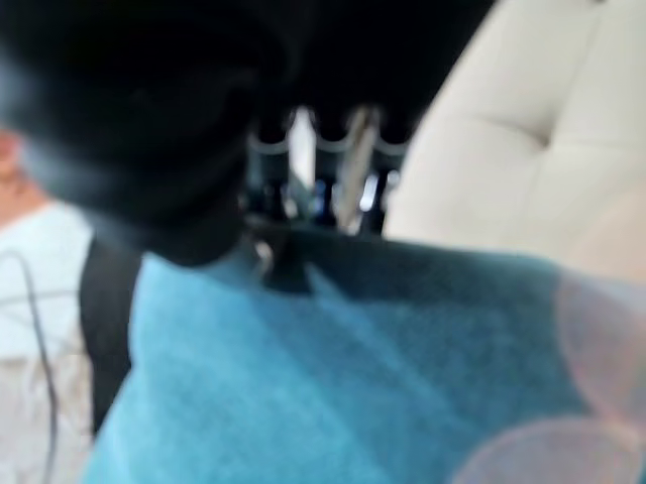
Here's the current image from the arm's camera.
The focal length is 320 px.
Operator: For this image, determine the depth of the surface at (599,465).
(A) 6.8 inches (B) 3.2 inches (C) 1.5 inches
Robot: (B)
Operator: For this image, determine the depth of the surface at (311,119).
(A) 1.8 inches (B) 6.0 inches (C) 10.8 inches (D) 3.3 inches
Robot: (D)
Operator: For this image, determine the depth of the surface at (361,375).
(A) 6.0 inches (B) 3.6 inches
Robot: (B)
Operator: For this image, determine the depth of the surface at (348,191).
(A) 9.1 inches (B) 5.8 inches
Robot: (B)
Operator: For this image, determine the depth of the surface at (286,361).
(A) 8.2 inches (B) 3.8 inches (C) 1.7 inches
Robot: (B)
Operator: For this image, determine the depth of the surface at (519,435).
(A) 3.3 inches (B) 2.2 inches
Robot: (A)
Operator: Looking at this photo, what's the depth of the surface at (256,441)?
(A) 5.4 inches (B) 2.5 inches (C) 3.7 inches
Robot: (C)
